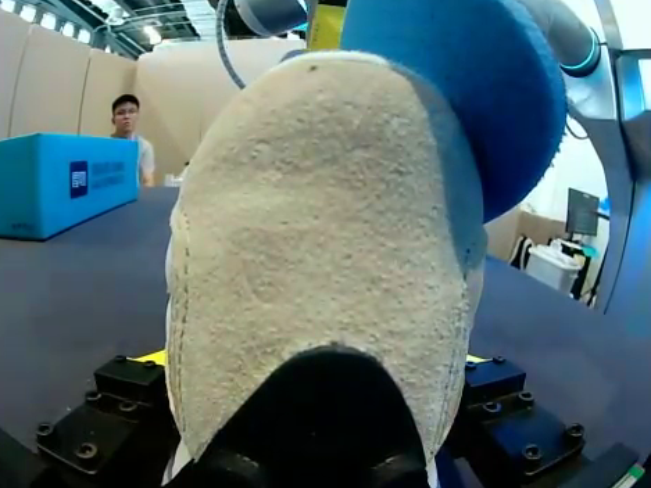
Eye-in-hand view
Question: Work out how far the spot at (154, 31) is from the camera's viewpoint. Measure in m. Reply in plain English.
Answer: The camera depth at the spot at (154, 31) is 3.90 meters.

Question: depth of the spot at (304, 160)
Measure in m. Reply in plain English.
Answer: In this image, the depth of the spot at (304, 160) is roughly 0.05 meters.

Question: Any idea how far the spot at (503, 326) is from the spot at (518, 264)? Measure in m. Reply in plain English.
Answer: A straight line from the spot at (503, 326) to the spot at (518, 264) would be 2.76 meters long.

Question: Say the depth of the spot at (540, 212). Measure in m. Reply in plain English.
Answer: The spot at (540, 212) lies at roughly 2.45 meters from the camera.

